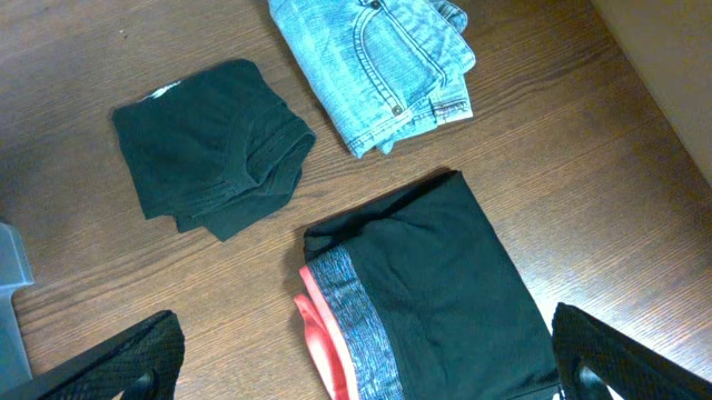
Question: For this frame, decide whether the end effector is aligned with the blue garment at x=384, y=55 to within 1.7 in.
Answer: Nope.

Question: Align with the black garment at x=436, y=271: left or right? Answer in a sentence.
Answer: In the photo, the black garment at x=436, y=271 is found to the right of the gripper.

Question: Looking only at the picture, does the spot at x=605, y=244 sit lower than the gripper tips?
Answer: Nope.

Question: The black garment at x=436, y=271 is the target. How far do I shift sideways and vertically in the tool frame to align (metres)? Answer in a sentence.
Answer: It's 0.077 m to the right and 0.131 m down in the gripper's frame.

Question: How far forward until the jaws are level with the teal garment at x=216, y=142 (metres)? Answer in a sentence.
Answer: Counting only the direction the gripper points, the teal garment at x=216, y=142 is ahead of the jaw tips by 0.255 m.

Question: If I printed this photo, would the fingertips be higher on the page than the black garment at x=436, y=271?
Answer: Nope.

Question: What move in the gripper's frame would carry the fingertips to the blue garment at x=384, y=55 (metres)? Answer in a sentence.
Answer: Move 0.029 m to the right, 0.053 m up and 0.306 m forward.

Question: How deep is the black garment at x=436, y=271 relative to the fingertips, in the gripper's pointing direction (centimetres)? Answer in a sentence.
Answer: Counting only the direction the gripper points, the black garment at x=436, y=271 is ahead of the jaw tips by 20.7 cm.

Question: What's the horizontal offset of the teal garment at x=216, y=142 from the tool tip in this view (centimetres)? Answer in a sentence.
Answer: I need to move sideways to line up with the teal garment at x=216, y=142, and the move is 12.9 cm to the left.

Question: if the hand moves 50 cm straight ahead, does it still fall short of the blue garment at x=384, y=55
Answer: Nope.

